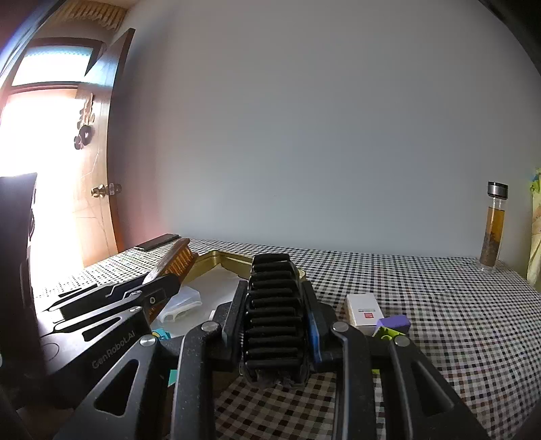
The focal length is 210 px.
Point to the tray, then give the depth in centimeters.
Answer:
[230, 262], 37.1 centimeters

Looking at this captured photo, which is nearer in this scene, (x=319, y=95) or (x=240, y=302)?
(x=240, y=302)

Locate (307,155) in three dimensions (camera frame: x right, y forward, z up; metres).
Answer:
(0.086, 0.478, 0.188)

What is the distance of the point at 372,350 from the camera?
0.205ft

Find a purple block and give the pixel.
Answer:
(394, 323)

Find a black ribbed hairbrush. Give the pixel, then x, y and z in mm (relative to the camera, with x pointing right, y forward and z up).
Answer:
[274,305], at (1, 88, -32)

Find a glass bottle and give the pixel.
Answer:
(494, 227)

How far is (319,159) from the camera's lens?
0.470 m

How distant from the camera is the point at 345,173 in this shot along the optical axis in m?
0.455

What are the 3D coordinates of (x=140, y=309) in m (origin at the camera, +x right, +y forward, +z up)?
(-0.071, 0.090, -0.042)

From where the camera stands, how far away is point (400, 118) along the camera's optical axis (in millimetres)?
366

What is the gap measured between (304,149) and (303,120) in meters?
0.075

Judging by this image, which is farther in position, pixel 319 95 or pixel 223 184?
pixel 223 184

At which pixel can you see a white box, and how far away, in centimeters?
(363, 308), 22.9 centimeters

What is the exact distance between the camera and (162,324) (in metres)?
0.225

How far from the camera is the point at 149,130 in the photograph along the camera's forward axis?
2.174 ft

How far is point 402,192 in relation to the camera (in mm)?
412

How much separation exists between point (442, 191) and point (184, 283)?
1.947 ft

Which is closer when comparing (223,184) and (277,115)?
(277,115)

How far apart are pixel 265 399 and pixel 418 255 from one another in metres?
0.475

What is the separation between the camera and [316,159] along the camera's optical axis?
47.3cm

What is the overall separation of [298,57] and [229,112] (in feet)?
0.842
